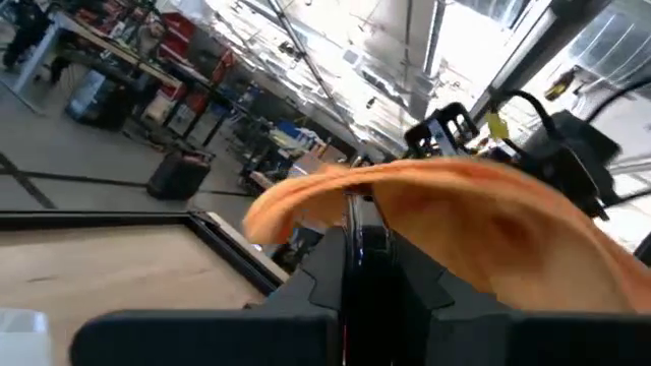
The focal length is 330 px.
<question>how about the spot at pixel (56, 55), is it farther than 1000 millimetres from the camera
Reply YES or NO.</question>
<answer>YES</answer>
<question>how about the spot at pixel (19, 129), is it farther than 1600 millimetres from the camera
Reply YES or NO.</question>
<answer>YES</answer>
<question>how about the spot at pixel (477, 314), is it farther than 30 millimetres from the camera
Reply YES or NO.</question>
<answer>YES</answer>
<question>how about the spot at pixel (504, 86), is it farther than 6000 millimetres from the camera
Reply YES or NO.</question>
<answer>NO</answer>
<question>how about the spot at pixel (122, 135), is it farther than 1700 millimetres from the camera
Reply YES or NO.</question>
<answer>YES</answer>
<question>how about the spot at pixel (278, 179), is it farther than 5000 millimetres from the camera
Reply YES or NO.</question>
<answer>NO</answer>
